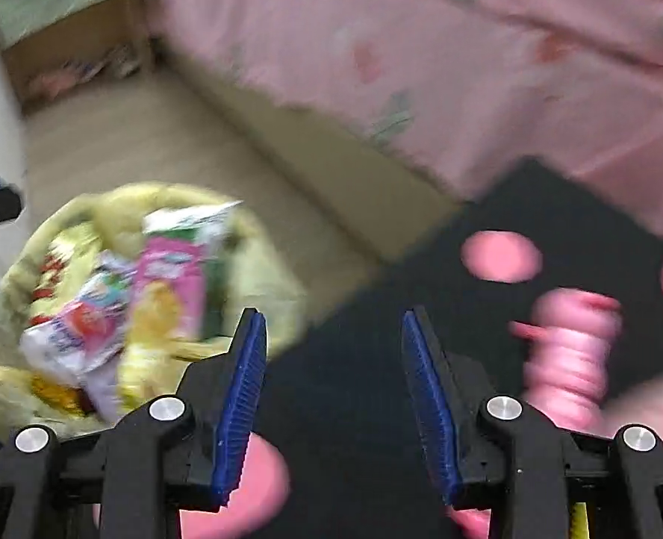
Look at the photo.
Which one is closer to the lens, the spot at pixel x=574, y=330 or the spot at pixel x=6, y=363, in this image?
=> spot at pixel x=574, y=330
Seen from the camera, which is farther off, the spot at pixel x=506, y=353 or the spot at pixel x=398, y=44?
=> spot at pixel x=398, y=44
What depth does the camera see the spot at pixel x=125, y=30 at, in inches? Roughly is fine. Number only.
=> 65
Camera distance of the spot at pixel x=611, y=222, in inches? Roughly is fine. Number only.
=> 12
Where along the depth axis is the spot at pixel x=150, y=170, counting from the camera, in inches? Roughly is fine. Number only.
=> 48
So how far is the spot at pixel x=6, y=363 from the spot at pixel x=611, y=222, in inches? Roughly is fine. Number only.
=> 18
